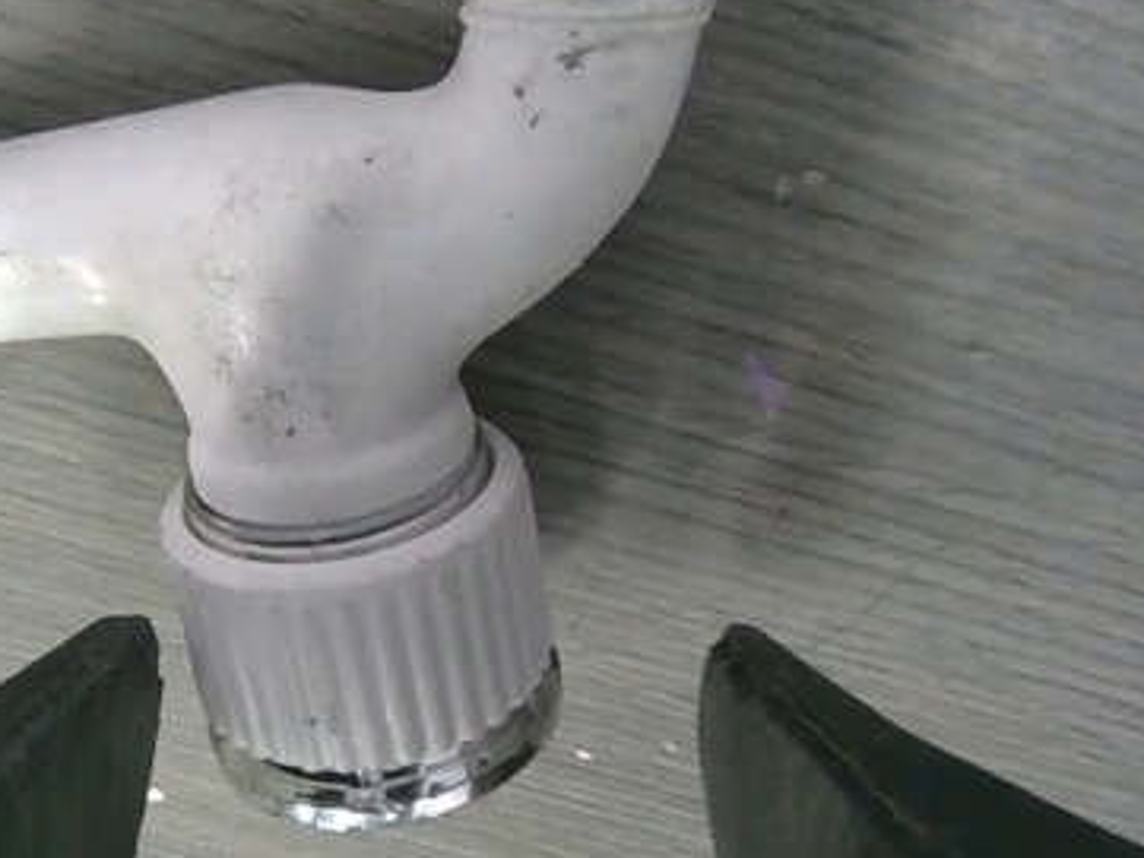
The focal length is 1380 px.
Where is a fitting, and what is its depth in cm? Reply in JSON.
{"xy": [299, 232], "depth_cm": 11.3}
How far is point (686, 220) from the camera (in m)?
0.133
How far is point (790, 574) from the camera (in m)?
0.160
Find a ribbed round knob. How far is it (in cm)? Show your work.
Position in the image: (375, 637)
Endpoints: (197, 673), (545, 604)
Span in pixels = √((545 − 197)² + (673 − 604)²) = 355 px
Real span ≈ 3.4 cm
Distance = focal length × real span / span in pixels = 1380 × 3.4 / 355 = 13.2 cm
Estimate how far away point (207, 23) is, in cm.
12.7
